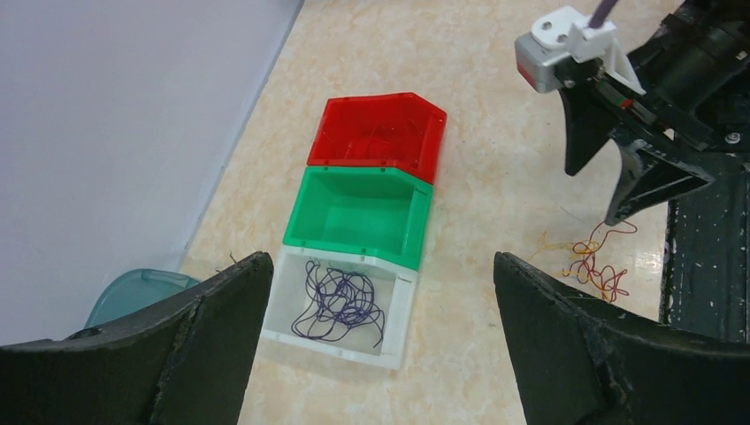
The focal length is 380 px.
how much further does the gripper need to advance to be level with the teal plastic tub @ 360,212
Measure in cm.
Close to 29.6 centimetres.
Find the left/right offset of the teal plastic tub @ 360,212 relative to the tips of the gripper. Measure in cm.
Roughly 3.2 centimetres left.
